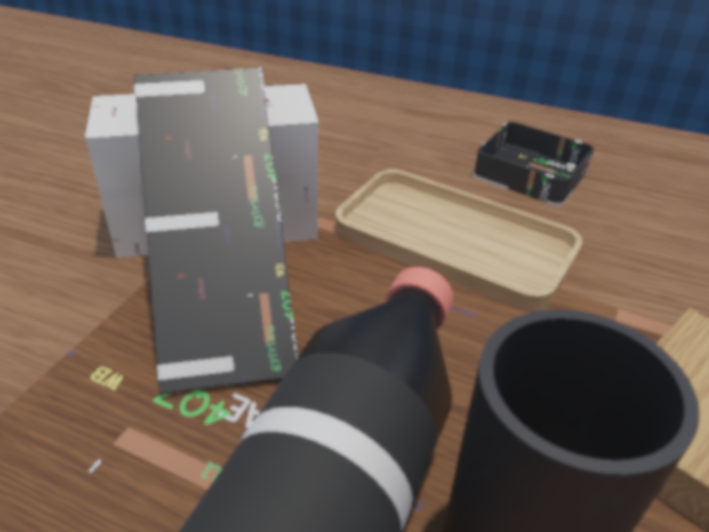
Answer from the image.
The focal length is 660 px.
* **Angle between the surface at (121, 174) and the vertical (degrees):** 0°
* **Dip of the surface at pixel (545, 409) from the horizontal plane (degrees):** 89°
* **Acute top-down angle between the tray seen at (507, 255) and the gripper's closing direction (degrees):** 33°
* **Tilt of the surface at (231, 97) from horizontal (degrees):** 35°
